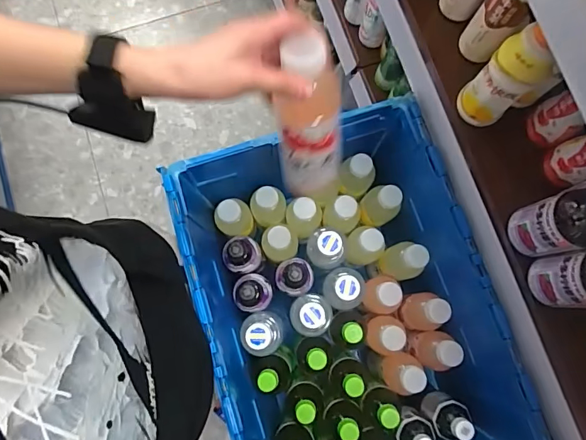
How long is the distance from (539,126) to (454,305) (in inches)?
12.01

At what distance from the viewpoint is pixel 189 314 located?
0.553m

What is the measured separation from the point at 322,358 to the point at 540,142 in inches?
18.19

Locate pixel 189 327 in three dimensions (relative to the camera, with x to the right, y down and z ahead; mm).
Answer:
(-132, 137, 543)

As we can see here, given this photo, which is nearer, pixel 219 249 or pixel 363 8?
pixel 219 249

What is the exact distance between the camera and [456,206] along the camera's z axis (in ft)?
2.080

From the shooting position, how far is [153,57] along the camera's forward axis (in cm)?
34.0

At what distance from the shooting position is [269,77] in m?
0.359

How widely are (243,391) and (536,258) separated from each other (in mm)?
478

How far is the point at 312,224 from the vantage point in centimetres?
80.2

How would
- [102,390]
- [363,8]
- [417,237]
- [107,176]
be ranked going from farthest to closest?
[107,176] > [363,8] > [417,237] > [102,390]

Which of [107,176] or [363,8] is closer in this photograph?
[363,8]

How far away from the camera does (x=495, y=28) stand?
588mm

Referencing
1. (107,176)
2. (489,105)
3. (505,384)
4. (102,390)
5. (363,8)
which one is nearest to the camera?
(102,390)

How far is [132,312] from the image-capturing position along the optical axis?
0.360m

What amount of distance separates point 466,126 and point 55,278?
59.9 cm

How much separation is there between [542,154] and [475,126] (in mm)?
110

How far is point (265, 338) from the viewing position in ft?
2.159

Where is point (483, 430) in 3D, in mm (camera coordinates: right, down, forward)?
(313, 347, 700)

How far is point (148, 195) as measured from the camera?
141.3 cm

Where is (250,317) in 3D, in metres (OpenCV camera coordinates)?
(-0.070, 0.160, 0.700)

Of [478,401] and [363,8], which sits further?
[363,8]

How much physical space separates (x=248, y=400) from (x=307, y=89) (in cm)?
51.4
